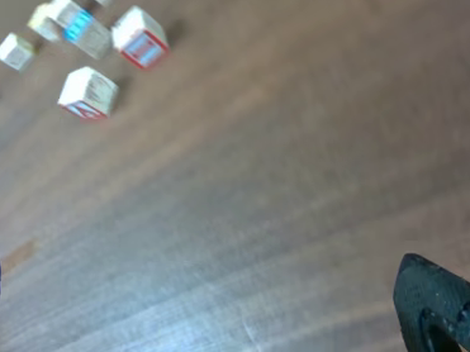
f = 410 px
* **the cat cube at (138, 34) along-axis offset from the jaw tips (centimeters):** 24
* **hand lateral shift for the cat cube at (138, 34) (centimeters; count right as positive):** -5
